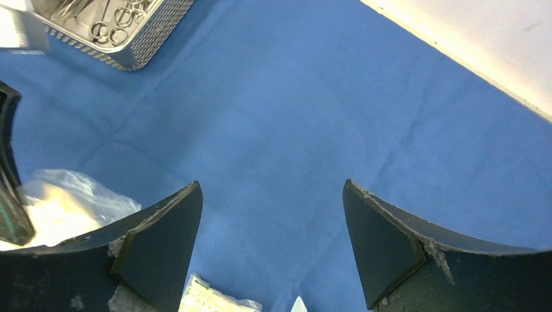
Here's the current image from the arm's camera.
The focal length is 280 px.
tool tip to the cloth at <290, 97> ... 0.279 meters.
